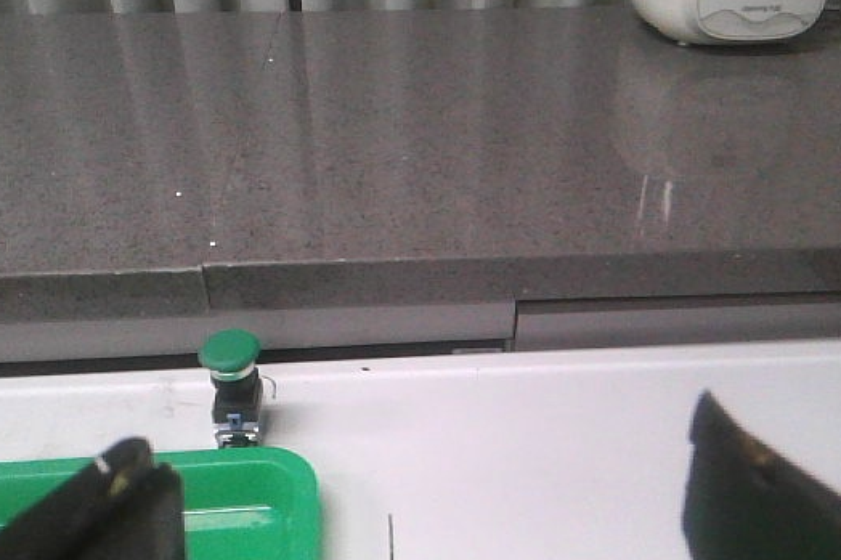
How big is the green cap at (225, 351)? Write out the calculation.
True span ≈ 3.8 cm
Opposite edges: (199, 351), (259, 351)
Apparent span = 259 - 199 = 60 px
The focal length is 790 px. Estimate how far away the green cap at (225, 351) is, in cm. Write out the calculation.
Depth = focal length · true span / apparent span = 790 · 3.8 / 60 = 50.0 cm
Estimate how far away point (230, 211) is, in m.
0.62
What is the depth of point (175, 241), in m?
0.58
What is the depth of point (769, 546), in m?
0.09
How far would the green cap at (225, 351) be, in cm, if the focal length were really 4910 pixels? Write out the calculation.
Depth = focal length · true span / apparent span = 4910 · 3.8 / 60 = 311.0 cm
